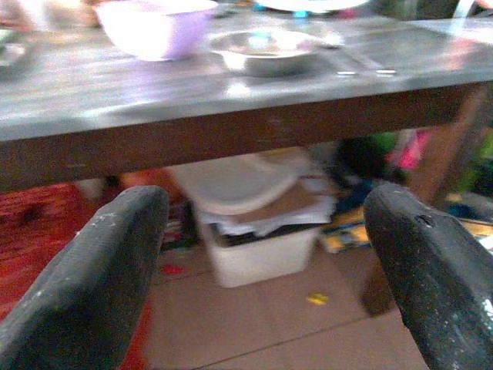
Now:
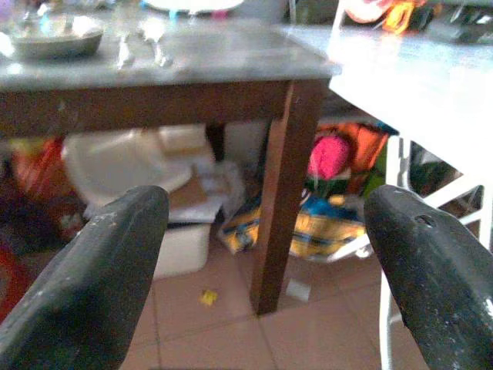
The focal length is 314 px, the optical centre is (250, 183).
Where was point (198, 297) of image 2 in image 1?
[307, 297]
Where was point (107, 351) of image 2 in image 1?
on the gripper
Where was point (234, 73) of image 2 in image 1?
[458, 79]
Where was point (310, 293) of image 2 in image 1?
hidden
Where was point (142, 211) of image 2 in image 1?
on the gripper
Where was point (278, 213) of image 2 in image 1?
hidden
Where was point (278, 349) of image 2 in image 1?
[401, 352]
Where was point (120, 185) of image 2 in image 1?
[234, 190]
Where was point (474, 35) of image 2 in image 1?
out of view
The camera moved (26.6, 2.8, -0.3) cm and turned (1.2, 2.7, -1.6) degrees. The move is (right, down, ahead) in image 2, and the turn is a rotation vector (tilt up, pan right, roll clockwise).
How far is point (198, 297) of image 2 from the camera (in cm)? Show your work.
Same point in image 1: (307, 297)
Lens distortion: small
With the camera's turn undone = (307, 297) rotated by (-1.2, -2.7, 1.6) degrees = (289, 305)
Shift in x = 289 - 198 = 91 px
Pixels from centre = 289 - 250 = 39 px
Depth = (focal length * move right - pixels from centre * move ahead) / shift = (314 * 26.6 - 39 * (-0.3)) / 91 = (8352.4 - (-11.7)) / 91 = 8364.1 / 91 = 91.9 cm
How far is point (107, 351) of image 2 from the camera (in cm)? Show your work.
Same point in image 1: it moves with the camera, so can't triangulate
Depth by eye: about 6.4 cm
